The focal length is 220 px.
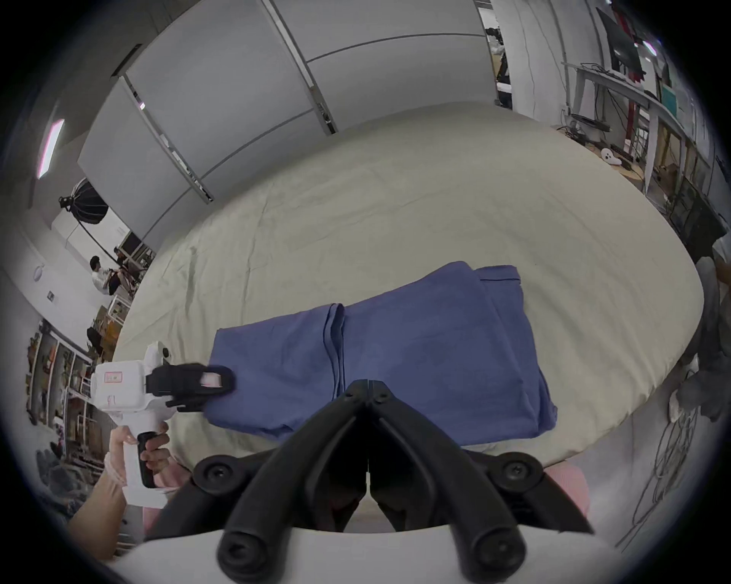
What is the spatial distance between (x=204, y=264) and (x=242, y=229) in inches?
5.72

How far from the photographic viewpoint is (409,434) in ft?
0.204

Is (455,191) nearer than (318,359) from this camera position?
No

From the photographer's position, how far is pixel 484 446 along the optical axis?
14.0 cm

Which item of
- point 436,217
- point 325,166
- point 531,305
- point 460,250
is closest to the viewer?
point 531,305

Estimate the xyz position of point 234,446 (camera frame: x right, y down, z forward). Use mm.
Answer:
(-172, 203, 202)

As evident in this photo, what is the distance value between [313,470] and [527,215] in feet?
1.192

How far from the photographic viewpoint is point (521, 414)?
12.2cm

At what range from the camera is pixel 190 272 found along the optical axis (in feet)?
1.649

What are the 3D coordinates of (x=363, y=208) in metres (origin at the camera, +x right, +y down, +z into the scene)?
(-0.002, -0.147, 0.363)

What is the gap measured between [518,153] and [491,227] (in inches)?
11.26

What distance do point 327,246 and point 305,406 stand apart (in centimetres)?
24.0

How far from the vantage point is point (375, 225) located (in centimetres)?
32.9

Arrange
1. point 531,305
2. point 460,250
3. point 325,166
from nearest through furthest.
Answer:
point 531,305 → point 460,250 → point 325,166

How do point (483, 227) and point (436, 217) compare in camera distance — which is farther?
point (436, 217)

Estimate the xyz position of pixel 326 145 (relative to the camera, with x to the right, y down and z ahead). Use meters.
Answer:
(-0.146, -0.561, 0.694)

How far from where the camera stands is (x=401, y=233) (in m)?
0.303

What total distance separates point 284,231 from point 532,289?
43.0 centimetres

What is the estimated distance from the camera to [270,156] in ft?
3.768

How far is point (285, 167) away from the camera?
2.299 feet

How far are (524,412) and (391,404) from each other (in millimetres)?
130

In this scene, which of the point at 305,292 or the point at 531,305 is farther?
the point at 305,292

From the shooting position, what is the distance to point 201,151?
3.169ft
